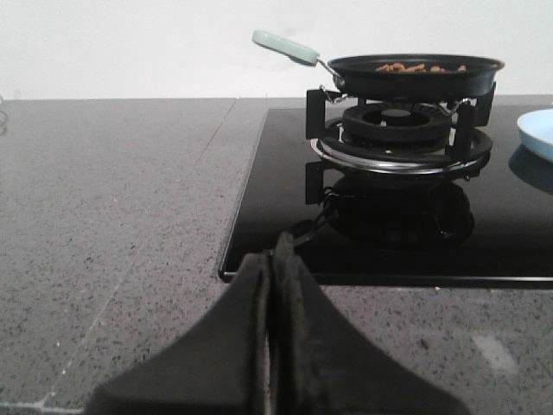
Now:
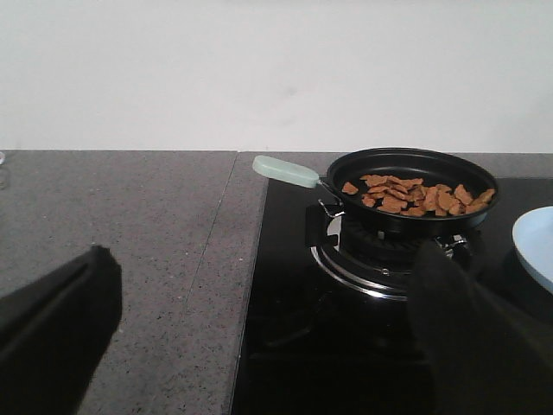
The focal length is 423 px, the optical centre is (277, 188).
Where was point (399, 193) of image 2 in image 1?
hidden
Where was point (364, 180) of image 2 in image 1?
hidden
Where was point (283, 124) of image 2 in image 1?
[283, 67]
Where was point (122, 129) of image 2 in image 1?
[121, 75]
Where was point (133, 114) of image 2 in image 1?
[132, 59]
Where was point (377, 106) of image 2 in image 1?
[376, 46]
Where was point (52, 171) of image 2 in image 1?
[49, 111]
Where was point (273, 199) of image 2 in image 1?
[273, 123]
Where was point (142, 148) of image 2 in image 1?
[140, 96]
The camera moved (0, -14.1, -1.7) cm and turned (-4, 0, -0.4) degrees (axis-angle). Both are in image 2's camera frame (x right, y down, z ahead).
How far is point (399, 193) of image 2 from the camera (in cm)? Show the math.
Match in image 1: hidden, so can't triangulate
Estimated depth ≈ 42.4 cm
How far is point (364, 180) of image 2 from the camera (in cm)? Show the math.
Match in image 1: hidden, so can't triangulate
Estimated depth ≈ 47.3 cm
